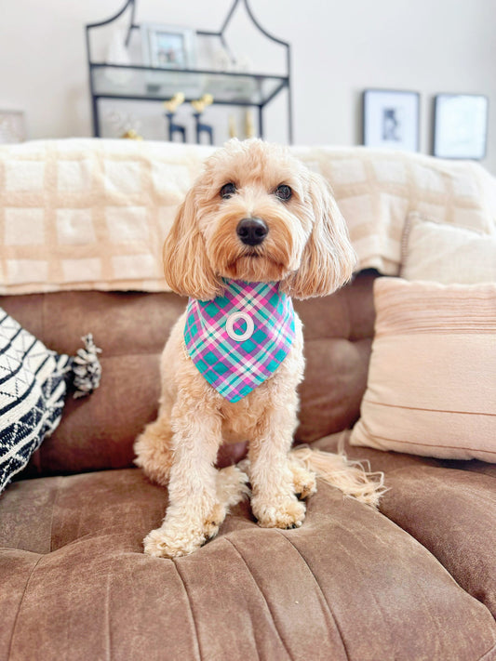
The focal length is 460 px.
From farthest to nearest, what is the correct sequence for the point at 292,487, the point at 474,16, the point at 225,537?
1. the point at 474,16
2. the point at 292,487
3. the point at 225,537

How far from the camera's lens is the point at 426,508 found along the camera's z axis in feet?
3.80

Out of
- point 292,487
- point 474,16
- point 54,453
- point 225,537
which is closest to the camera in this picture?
point 225,537

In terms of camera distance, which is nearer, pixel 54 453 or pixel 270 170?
pixel 270 170

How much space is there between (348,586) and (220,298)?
0.72 meters

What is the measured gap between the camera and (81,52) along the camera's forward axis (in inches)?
121

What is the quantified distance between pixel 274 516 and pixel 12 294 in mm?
1161

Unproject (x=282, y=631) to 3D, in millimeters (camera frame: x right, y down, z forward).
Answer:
(64, 560, 850)

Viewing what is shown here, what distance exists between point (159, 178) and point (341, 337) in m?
0.93

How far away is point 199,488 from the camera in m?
1.19

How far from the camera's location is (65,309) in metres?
1.64

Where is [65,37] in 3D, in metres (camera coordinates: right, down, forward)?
(-1.21, -1.95, 3.04)

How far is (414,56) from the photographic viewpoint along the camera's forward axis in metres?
3.65

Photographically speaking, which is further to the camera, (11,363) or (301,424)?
(301,424)

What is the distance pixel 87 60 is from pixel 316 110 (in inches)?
66.0

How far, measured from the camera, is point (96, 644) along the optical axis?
80 cm

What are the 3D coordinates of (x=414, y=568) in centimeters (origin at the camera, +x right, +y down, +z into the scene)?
(36, 51, 98)

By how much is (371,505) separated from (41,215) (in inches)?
56.1

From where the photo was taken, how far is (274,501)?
124cm

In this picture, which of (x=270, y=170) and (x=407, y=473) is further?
(x=407, y=473)

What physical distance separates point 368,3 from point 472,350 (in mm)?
3356

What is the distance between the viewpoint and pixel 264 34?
10.2 ft

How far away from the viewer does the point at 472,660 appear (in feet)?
2.80
